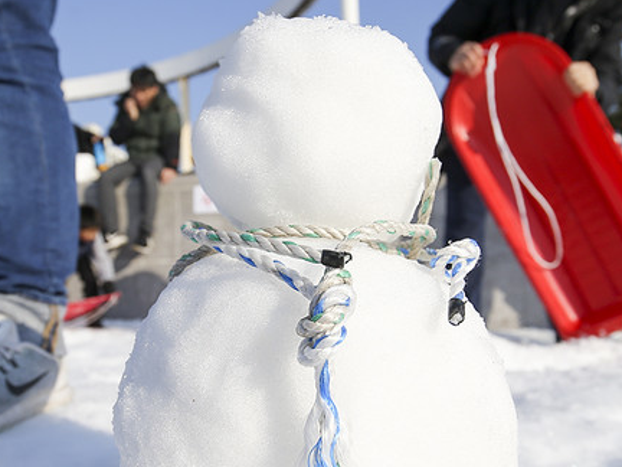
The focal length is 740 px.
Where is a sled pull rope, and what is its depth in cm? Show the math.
Location: (521, 176)
Opposite edges: (487, 55), (553, 268)
Span in the image = sqrt((553 - 487)^2 + (268 - 55)^2) = 223 px
Actual span: about 52.6 cm
Depth = focal length * actual span / span in the image = 740 * 52.6 / 223 = 174.5 cm
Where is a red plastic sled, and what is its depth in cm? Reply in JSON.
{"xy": [563, 192], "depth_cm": 180.9}
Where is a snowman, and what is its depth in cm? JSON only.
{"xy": [317, 345], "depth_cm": 50.9}
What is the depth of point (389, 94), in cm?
55.9
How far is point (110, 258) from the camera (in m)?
2.54
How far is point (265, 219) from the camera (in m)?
0.58
